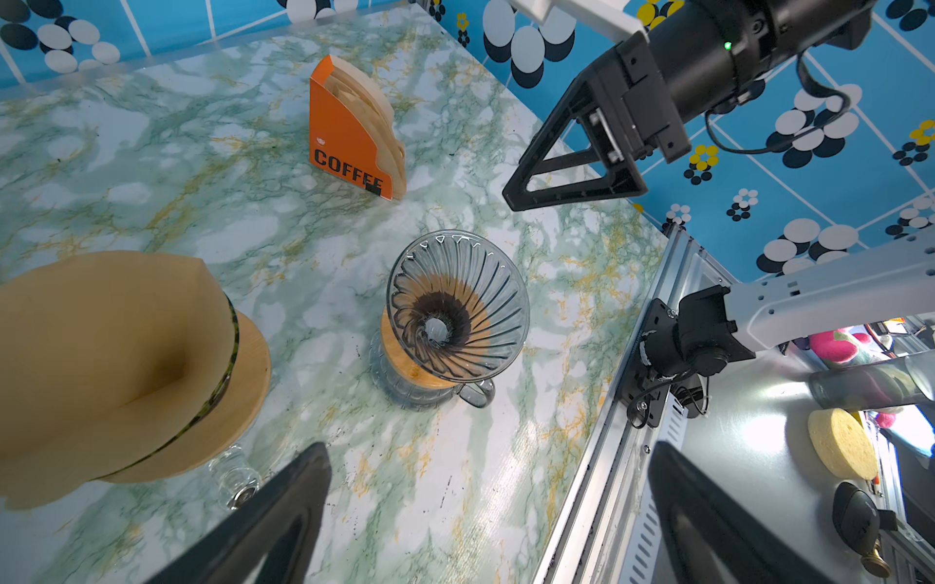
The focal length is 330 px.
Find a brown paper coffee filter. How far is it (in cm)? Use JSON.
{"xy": [118, 327], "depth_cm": 17.1}
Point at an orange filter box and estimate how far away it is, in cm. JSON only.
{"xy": [342, 142], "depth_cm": 39.3}
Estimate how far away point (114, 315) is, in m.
0.17
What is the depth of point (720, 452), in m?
0.48
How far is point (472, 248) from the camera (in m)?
0.27
